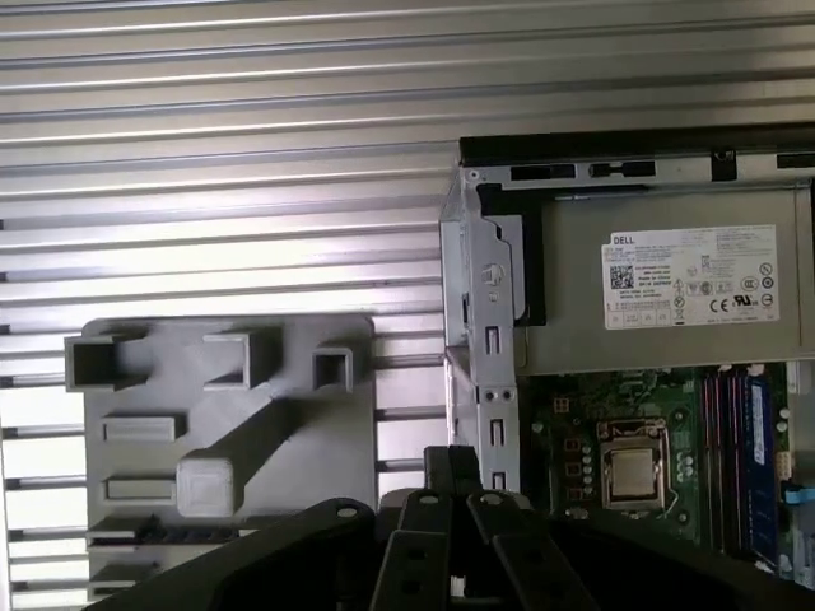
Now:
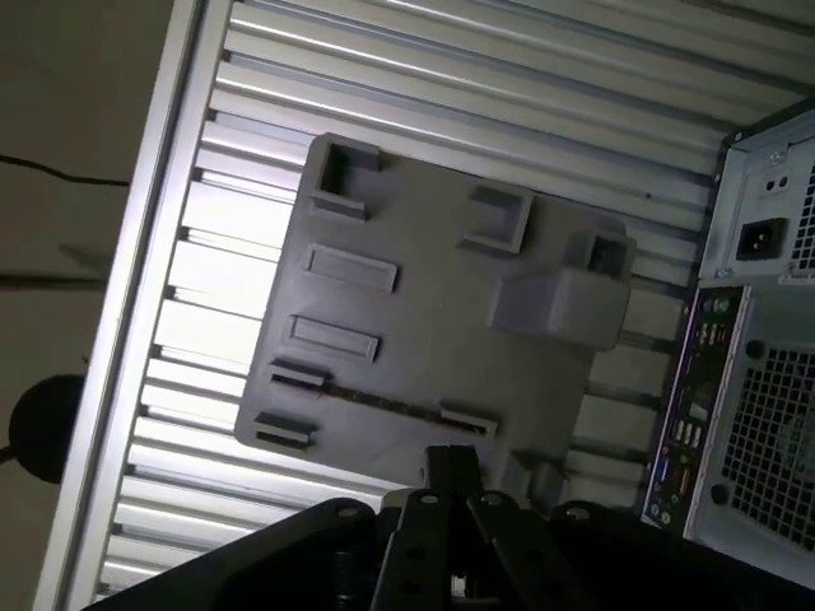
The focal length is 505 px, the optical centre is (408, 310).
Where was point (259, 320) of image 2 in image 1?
[84, 484]
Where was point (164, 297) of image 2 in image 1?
[7, 489]
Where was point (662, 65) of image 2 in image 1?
[363, 164]
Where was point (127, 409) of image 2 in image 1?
[4, 590]
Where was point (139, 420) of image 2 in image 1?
[14, 596]
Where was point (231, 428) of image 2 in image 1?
[86, 580]
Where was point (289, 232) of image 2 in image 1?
[85, 410]
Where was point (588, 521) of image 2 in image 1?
on the gripper
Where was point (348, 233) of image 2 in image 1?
[131, 398]
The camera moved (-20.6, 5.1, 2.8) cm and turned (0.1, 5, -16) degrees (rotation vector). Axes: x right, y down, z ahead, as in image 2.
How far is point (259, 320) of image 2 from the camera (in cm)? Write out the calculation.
Match in image 1: (84, 484)
Lens distortion: small
Corrected for the turn = (84, 484) rotated by (-0.1, -5, 16) degrees = (-21, 388)
Disparity in x = -21 - 259 = -280 px
Pixels from centre = -21 - 408 = -429 px
Depth = (focal length · move right - pixels from centre · move ahead) / disparity = (505 · (-20.6) - (-429) · 2.8) / (-280) = (-10403 - (-1201.2)) / (-280) = -9201.8 / (-280) = 32.9 cm
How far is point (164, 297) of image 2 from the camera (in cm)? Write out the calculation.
Match in image 1: (7, 489)
Lens distortion: small
Corrected for the turn = (7, 489) rotated by (-0.1, -5, 16) degrees = (-108, 371)
Disparity in x = -108 - 164 = -272 px
Pixels from centre = -108 - 408 = -516 px
Depth = (focal length · move right - pixels from centre · move ahead) / disparity = (505 · (-20.6) - (-516) · 2.8) / (-272) = (-10403 - (-1444.8)) / (-272) = -8958.2 / (-272) = 32.9 cm
